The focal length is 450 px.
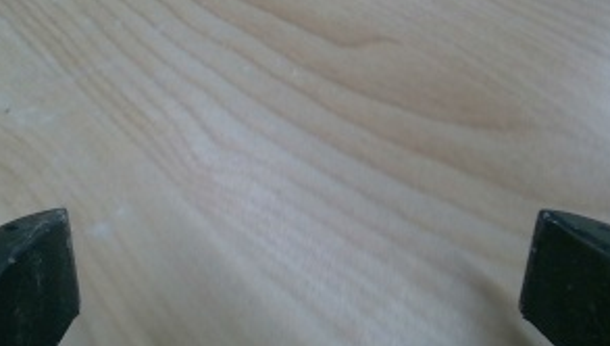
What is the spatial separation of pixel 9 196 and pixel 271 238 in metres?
0.08

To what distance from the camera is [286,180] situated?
12.7cm

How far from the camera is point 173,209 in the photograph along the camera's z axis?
12.2 cm

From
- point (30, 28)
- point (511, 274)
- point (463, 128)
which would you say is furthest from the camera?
point (30, 28)

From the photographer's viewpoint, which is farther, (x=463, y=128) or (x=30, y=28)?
(x=30, y=28)

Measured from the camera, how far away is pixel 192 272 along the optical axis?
113 mm

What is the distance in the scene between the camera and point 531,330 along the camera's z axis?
104 millimetres

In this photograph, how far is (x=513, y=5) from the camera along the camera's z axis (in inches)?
6.35

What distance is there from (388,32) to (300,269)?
88mm

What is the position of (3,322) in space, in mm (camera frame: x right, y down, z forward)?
(-45, 22, 62)

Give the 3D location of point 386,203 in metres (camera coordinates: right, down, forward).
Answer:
(0.021, 0.008, 0.122)

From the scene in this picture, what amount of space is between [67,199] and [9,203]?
1.8 centimetres

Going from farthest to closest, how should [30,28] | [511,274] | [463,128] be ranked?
1. [30,28]
2. [463,128]
3. [511,274]

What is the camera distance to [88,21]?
16.6cm

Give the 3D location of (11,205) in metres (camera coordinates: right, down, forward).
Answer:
(-0.086, 0.009, 0.125)

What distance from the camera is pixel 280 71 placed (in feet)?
0.49

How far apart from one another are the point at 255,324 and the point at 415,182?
0.06 m

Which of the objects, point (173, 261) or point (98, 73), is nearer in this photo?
point (173, 261)

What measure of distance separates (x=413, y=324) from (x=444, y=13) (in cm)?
10.6

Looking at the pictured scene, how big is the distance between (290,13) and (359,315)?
108mm

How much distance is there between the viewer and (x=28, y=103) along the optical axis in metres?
0.15

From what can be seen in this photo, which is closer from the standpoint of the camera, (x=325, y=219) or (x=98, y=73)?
(x=325, y=219)

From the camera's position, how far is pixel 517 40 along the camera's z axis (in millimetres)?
152
